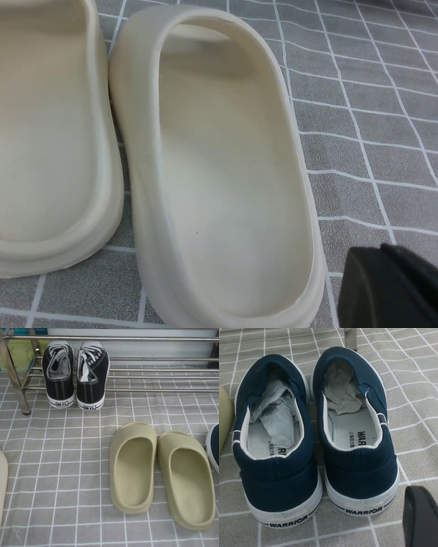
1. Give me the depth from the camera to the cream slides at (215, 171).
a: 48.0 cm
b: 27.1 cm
b: 27.1 cm
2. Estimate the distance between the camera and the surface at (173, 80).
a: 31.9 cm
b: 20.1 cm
a: 31.9 cm
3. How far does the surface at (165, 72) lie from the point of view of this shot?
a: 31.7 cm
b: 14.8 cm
a: 31.7 cm
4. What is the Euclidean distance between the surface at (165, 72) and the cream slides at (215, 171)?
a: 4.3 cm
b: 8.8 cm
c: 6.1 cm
b: 8.8 cm
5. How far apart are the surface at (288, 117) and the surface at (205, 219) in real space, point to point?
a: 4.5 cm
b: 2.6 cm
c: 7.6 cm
c: 7.6 cm
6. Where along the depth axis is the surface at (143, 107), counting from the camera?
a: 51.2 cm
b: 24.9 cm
b: 24.9 cm
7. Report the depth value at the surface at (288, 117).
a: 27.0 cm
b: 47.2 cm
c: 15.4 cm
a: 27.0 cm
